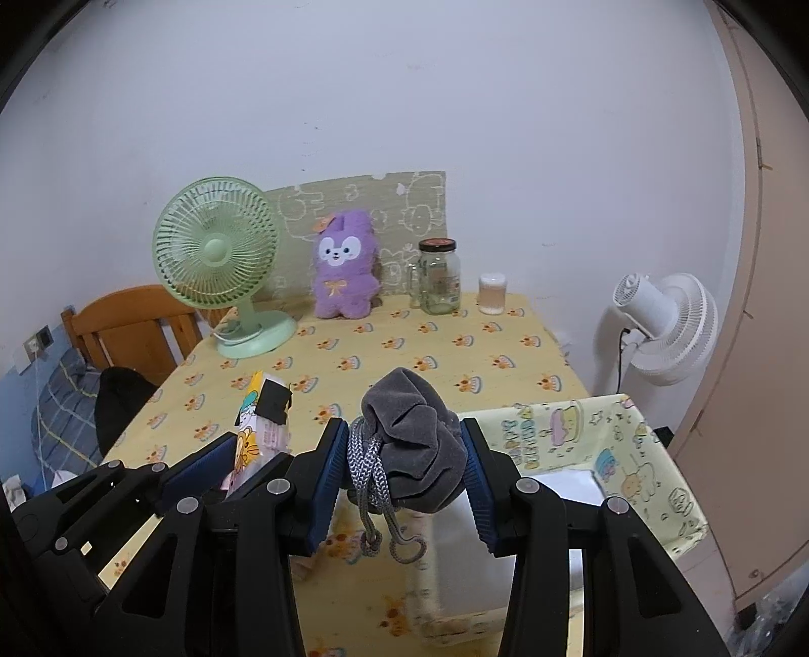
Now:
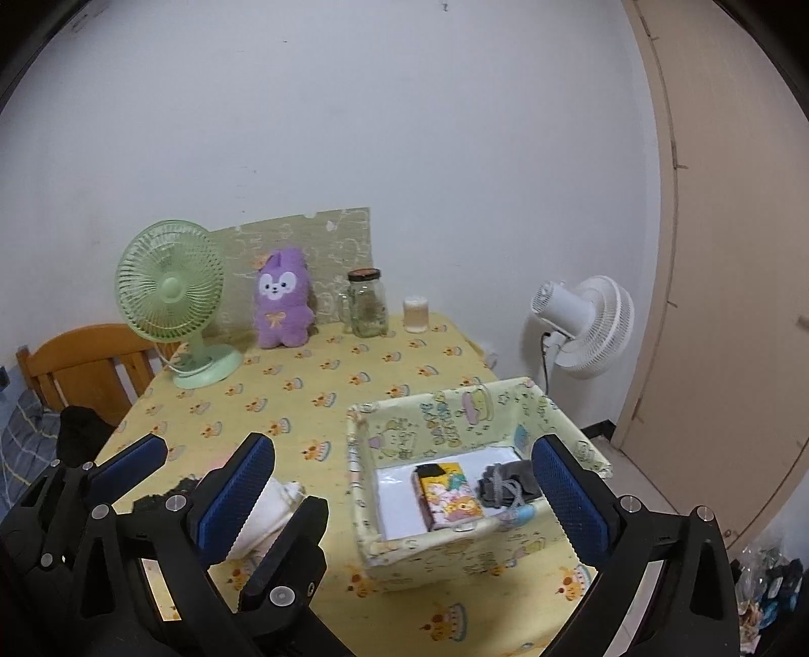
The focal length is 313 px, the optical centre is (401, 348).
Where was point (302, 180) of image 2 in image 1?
[370, 138]
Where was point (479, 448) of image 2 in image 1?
[556, 470]
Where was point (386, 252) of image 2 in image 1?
[462, 222]
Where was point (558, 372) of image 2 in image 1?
[633, 373]
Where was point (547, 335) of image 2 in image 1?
[627, 331]
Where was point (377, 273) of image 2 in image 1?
[452, 244]
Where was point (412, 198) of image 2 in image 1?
[493, 165]
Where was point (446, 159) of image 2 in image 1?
[530, 126]
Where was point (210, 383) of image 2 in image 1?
[257, 354]
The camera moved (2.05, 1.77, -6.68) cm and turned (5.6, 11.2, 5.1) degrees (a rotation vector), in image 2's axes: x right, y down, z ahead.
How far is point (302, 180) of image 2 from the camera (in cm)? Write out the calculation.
Match in image 1: (370, 138)
Lens distortion: too large to triangulate
Estimated depth ≈ 62.1 cm
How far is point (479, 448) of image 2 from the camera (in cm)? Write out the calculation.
Match in image 1: (556, 470)
Lens distortion: too large to triangulate
Estimated depth ≈ 33.8 cm
